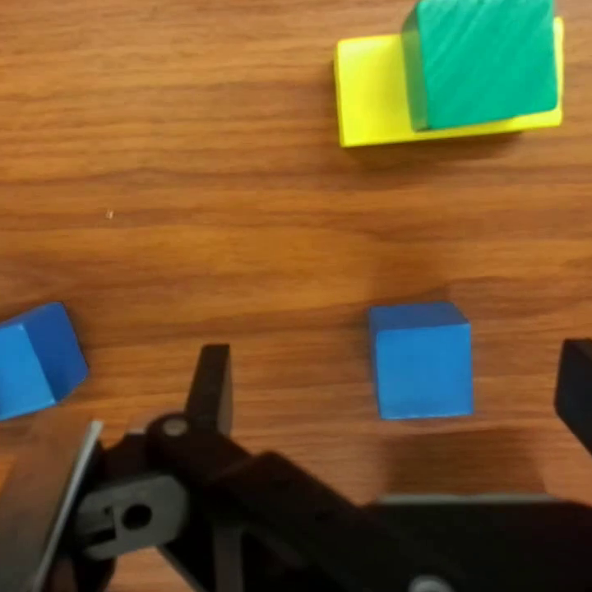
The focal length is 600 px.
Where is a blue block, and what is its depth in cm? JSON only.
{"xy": [421, 331], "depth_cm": 18.1}
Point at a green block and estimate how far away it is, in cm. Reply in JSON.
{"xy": [476, 42], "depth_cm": 13.9}
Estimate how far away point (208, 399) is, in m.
0.13
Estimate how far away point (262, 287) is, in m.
0.21
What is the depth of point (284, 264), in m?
0.21
